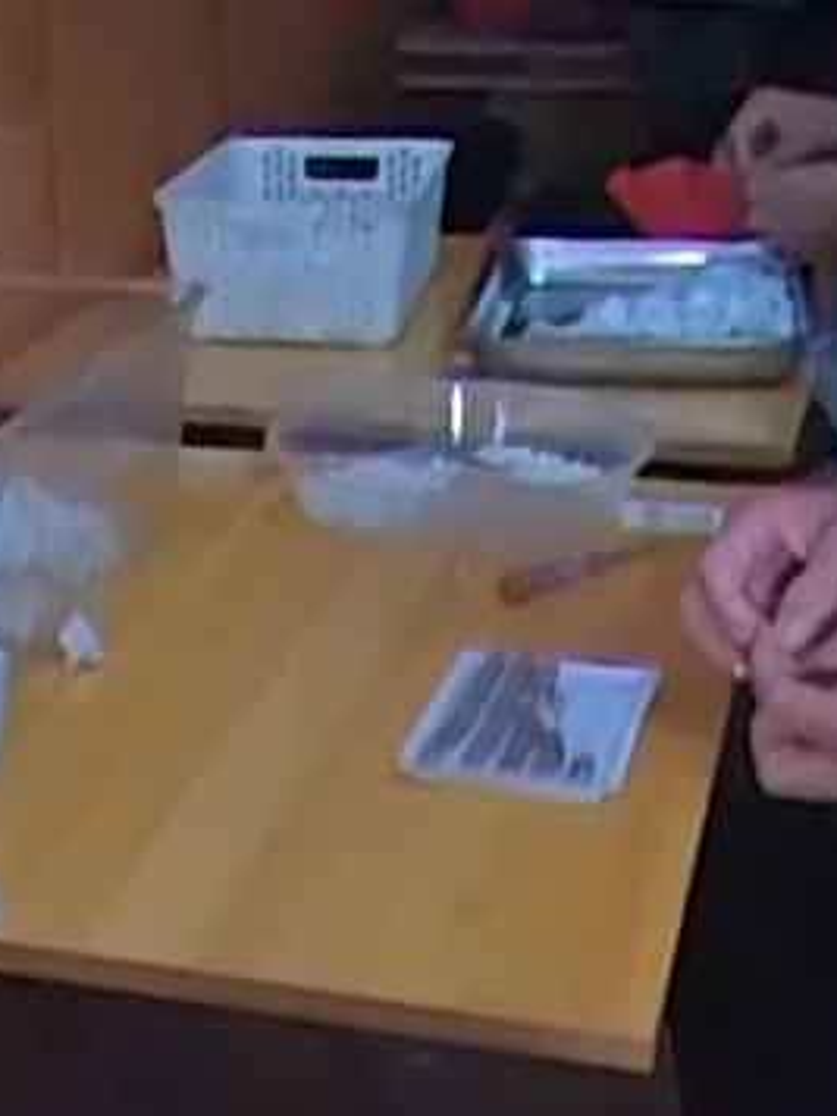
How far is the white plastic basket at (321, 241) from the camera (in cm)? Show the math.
Opposite edges: (162, 235), (441, 235)
Physical size ≈ 22.0 cm
Apparent size = 441 − 162 = 279 px
Focal length ≈ 2000 px
Depth = focal length × physical size ÷ apparent size = 2000 × 22.0 ÷ 279 = 157.7 cm
